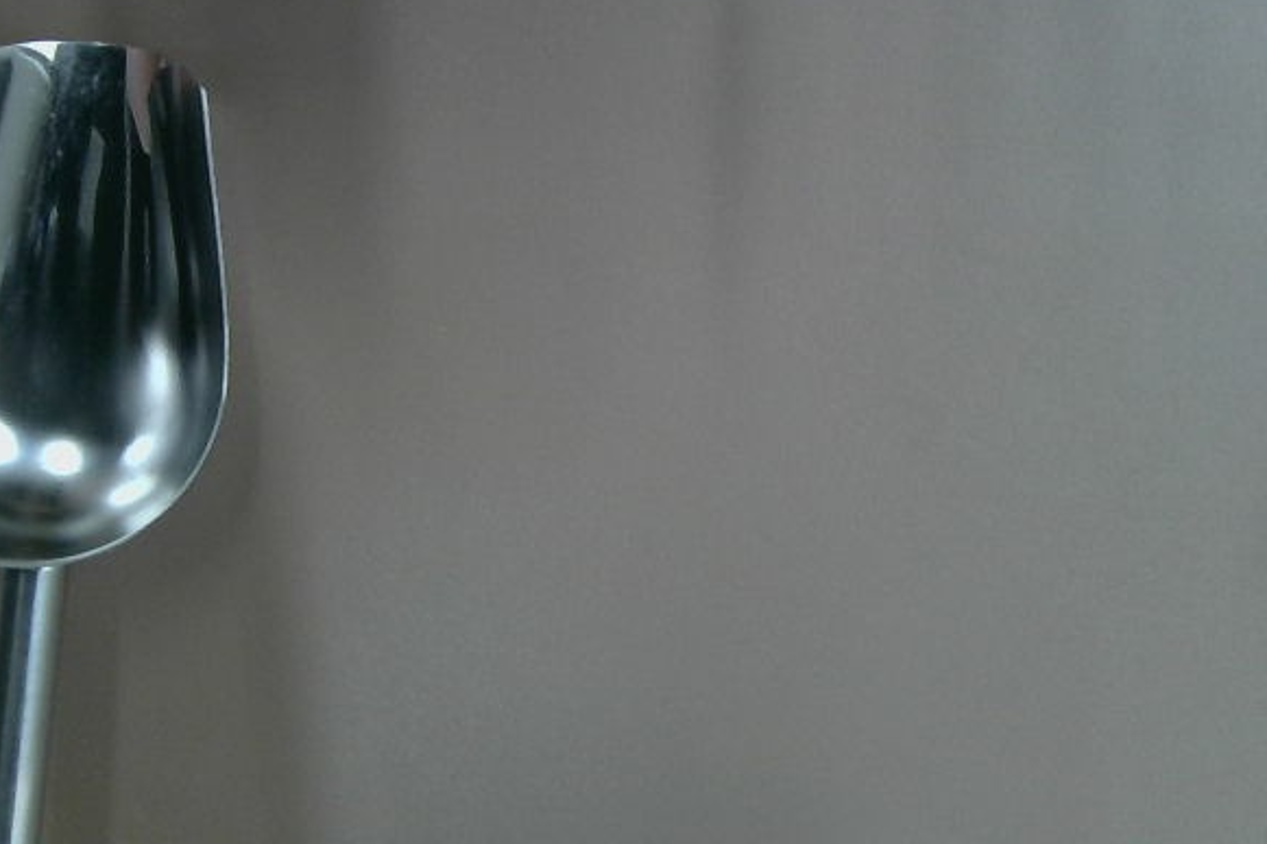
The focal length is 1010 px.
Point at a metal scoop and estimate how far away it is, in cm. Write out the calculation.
Pixel: (49, 282)
Edges: (49, 42), (49, 703)
Size in the image = 703 − 42 = 661 px
True size ≈ 18.3 cm
Depth = focal length × true size ÷ size in the image = 1010 × 18.3 ÷ 661 = 28.0 cm
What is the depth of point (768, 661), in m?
0.339
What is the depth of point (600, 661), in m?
0.332
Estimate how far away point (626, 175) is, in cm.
31.9
